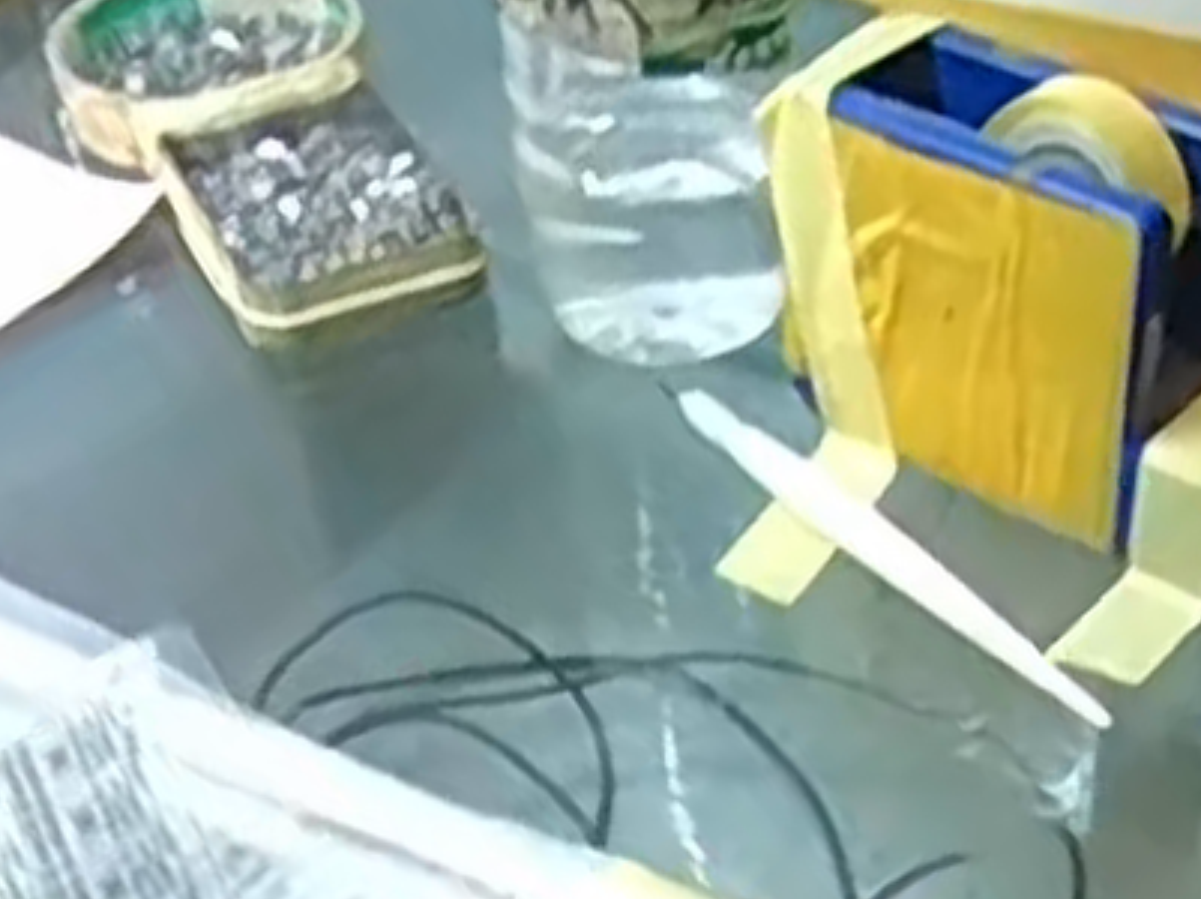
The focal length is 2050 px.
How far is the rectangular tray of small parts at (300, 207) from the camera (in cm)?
51.6
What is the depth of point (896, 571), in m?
0.42
